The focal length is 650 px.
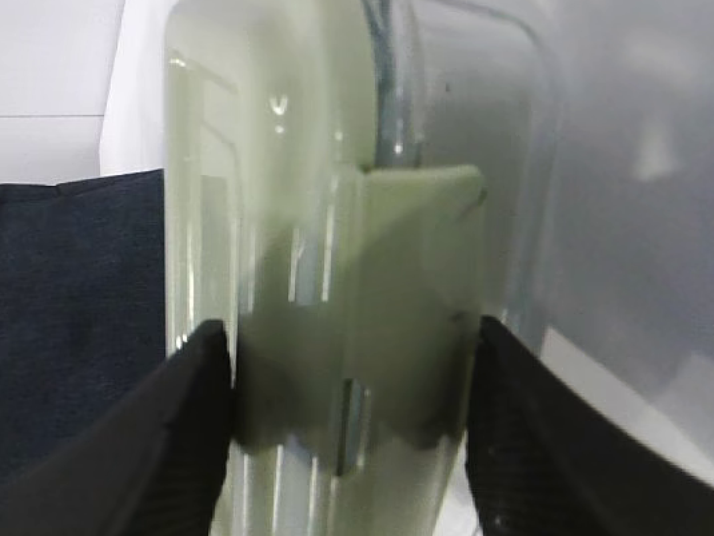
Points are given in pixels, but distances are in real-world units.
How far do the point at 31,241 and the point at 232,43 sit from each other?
33.0cm

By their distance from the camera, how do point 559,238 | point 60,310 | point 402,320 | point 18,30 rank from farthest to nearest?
1. point 18,30
2. point 60,310
3. point 559,238
4. point 402,320

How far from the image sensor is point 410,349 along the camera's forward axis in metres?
0.097

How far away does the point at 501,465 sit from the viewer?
0.320ft

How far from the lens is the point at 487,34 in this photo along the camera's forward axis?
0.139m

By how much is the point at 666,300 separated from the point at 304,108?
6.7cm

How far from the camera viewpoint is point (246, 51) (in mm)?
96

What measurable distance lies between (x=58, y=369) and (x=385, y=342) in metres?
0.306

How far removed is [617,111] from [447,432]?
61 mm

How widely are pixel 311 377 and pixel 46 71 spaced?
0.746 metres

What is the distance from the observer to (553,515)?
75 millimetres

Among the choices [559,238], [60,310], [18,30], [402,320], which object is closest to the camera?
[402,320]

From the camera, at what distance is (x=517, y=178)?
0.447 feet

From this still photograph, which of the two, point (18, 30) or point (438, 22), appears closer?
point (438, 22)

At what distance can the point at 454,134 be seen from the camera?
0.152 metres

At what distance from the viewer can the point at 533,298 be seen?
5.42 inches

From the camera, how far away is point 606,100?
0.114m

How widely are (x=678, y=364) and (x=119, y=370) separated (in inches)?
12.95

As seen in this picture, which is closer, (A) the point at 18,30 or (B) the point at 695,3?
(B) the point at 695,3

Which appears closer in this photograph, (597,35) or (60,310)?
(597,35)

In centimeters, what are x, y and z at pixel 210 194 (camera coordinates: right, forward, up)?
(-3.0, 13.2, 1.5)

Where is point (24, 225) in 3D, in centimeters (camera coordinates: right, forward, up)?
(-19.8, 39.1, 2.6)

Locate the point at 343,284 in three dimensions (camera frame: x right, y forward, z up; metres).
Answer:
(-0.002, 0.089, -0.002)
